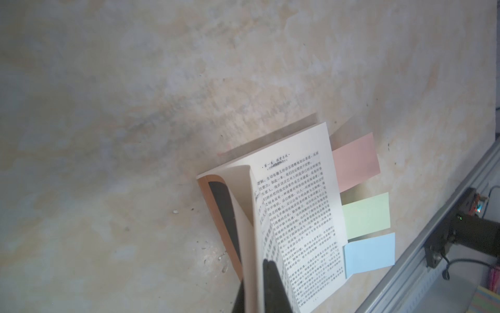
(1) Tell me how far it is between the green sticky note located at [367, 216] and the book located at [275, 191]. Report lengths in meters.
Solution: 0.163 m
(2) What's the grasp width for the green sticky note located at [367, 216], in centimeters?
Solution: 5.1 cm
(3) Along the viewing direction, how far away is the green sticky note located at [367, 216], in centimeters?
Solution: 25.2 cm
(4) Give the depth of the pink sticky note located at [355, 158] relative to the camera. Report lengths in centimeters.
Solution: 22.9 cm
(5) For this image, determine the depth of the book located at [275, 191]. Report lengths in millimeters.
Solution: 185 mm
